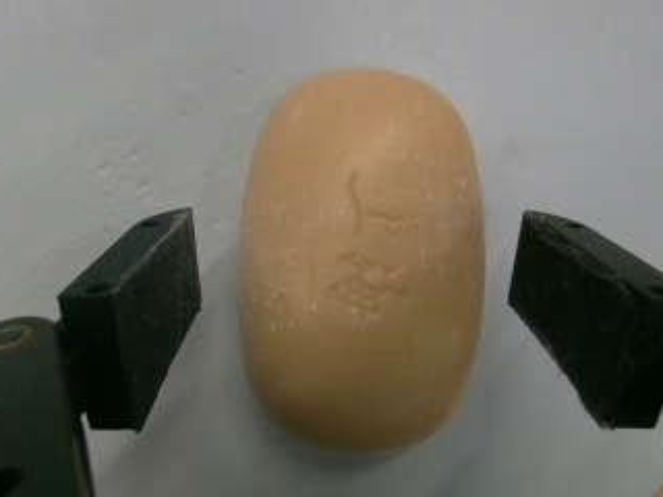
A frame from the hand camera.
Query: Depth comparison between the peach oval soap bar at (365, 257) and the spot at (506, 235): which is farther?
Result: The farther one is the spot at (506, 235).
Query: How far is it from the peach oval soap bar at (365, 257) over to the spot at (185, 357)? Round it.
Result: Approximately 0.06 m.
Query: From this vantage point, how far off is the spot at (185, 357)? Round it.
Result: Maybe 0.12 m.
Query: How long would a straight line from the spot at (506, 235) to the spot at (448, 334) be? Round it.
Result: Straight line: 0.04 m.
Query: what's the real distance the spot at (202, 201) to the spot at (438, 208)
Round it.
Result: They're about 0.06 m apart.
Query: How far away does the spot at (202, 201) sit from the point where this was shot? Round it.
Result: Maybe 0.12 m.
